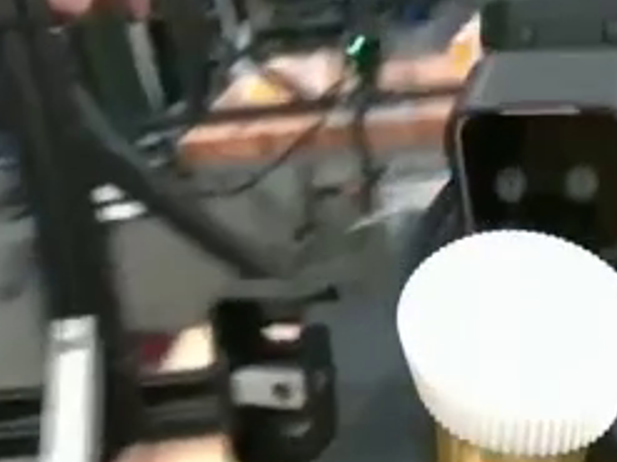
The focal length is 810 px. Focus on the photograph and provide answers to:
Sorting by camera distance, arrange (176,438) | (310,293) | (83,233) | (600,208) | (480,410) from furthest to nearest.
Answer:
(176,438) > (83,233) > (310,293) > (600,208) > (480,410)

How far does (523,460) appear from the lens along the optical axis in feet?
0.25

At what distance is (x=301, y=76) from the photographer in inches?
71.40

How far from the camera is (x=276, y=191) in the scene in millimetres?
1644

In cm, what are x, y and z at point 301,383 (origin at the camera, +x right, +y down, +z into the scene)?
(-0.1, 4.1, 22.2)

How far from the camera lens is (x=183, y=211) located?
561 millimetres

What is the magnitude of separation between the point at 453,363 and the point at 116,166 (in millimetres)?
496

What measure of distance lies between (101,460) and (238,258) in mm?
178

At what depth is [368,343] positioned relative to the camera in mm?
191

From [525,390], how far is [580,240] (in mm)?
138

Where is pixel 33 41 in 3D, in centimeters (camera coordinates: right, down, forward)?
(-16.1, -11.3, 52.4)

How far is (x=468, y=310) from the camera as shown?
0.08 metres

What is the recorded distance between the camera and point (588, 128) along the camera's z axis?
18.3cm

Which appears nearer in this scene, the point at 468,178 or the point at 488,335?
the point at 488,335

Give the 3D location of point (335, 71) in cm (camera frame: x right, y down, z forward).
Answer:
(6.5, -34.2, 178.3)

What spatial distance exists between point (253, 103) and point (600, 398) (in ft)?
5.62

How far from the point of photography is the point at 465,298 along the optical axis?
8.0 centimetres

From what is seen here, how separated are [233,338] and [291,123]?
1.40 metres

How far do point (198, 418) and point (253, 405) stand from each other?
388 mm

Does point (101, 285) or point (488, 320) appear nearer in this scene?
point (488, 320)

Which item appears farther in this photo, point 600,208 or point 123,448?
point 123,448

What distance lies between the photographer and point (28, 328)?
3.04 metres

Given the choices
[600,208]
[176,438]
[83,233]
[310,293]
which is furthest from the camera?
[176,438]
